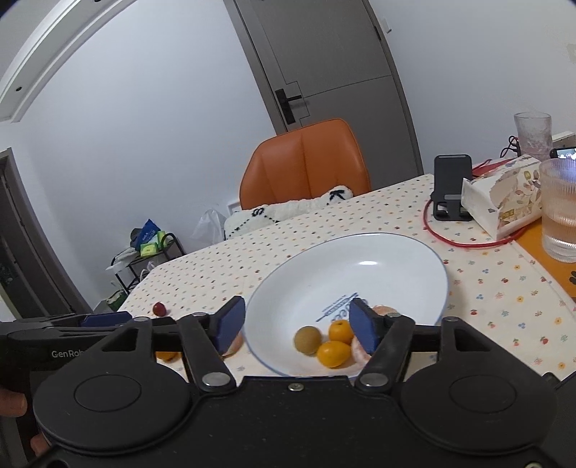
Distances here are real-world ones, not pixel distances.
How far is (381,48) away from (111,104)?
1.97m

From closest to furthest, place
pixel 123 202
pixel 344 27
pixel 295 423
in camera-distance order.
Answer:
pixel 295 423, pixel 344 27, pixel 123 202

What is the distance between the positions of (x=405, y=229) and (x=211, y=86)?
65.12 inches

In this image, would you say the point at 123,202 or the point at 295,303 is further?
the point at 123,202

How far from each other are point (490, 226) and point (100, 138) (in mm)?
2346

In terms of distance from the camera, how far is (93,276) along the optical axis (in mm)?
2153

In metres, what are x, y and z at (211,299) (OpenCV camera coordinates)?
(-0.131, 0.096, 0.397)

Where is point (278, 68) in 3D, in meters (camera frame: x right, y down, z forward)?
(-0.107, -1.065, 1.447)

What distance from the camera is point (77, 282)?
82.38 inches

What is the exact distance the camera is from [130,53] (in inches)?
52.35

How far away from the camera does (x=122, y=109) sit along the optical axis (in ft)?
4.98

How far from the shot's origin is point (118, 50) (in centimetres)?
130.0

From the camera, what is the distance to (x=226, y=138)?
165.9 centimetres

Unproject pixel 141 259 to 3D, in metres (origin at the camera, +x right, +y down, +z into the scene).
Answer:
(-1.178, 0.165, 1.810)

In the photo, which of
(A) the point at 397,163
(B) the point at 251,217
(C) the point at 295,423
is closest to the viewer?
(C) the point at 295,423

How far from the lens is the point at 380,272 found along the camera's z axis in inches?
11.65

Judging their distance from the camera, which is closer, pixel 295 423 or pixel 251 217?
pixel 295 423

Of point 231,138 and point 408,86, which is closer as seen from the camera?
point 408,86

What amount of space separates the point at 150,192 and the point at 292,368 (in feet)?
6.54

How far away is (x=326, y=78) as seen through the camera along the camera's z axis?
1.47m

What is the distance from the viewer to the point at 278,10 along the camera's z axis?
4.137 ft

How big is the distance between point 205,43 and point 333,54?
85.0 centimetres

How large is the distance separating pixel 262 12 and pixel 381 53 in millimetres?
815
